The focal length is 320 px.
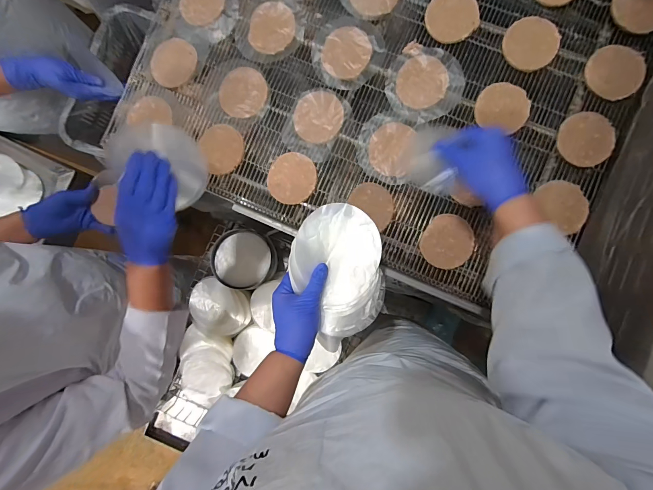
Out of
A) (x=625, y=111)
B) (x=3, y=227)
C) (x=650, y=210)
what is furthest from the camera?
(x=3, y=227)

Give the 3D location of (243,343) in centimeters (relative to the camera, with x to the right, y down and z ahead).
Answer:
(-21.1, 25.1, 82.5)

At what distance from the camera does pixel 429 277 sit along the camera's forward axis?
20.63 inches

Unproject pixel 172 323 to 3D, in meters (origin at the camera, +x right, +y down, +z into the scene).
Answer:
(-0.251, 0.128, 0.528)

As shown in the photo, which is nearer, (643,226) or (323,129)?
(643,226)

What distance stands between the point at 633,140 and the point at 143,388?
0.800 meters

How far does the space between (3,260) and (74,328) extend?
0.158m

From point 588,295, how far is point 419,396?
0.225 metres

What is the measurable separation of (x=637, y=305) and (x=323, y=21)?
1.950 feet

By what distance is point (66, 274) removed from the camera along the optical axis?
22.16 inches

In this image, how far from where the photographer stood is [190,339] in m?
0.806

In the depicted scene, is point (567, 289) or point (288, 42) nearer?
point (567, 289)

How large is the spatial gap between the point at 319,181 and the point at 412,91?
0.213m

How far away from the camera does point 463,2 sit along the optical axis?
53.0 centimetres

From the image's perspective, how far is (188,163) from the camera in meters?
0.479

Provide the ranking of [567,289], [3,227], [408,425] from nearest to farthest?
[408,425], [567,289], [3,227]

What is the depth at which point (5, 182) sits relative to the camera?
31.05 inches

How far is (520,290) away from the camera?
0.350 metres

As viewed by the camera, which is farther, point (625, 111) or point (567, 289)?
point (625, 111)

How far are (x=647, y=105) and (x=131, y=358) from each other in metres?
0.832

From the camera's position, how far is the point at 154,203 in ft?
1.458

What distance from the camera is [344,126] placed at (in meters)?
0.541

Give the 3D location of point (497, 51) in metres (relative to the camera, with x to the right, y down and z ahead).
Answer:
(0.282, -0.319, 0.534)
